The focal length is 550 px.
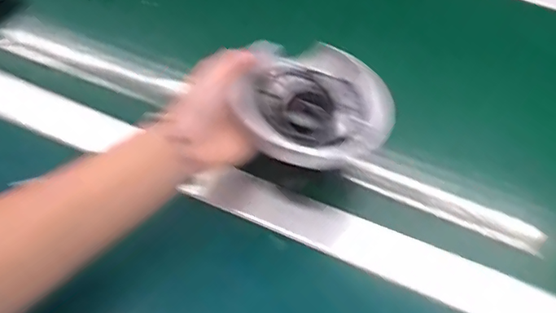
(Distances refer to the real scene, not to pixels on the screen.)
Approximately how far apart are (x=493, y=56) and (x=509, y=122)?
134 mm

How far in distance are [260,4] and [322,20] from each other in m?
0.129

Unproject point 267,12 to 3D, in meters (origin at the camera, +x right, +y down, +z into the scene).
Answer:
(-0.020, -0.275, 1.030)

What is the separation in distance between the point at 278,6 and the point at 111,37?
328 mm

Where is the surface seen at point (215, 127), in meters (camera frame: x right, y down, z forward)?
(-0.044, -0.021, 0.396)

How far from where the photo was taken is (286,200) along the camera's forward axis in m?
0.464

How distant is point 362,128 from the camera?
0.415 m

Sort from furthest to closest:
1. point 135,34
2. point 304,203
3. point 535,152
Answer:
point 135,34 → point 535,152 → point 304,203

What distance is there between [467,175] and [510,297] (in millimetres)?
713

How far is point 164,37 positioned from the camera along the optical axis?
3.593 feet

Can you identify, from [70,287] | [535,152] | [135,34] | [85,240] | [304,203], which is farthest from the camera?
[135,34]

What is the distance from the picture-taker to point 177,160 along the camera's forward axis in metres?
0.377

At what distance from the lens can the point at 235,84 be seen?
0.414 meters

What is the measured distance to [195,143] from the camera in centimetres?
38.5

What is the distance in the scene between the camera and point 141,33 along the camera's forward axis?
3.605 feet

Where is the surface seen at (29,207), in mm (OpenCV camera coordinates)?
(-143, 28, 332)

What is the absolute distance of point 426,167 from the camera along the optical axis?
112.7 centimetres

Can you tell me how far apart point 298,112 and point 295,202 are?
0.076 m

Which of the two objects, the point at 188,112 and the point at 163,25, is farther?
the point at 163,25

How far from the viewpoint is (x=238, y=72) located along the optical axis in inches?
16.39

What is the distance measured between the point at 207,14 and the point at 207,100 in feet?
2.394

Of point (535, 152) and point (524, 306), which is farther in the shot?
point (535, 152)

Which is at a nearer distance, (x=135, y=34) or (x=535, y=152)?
(x=535, y=152)
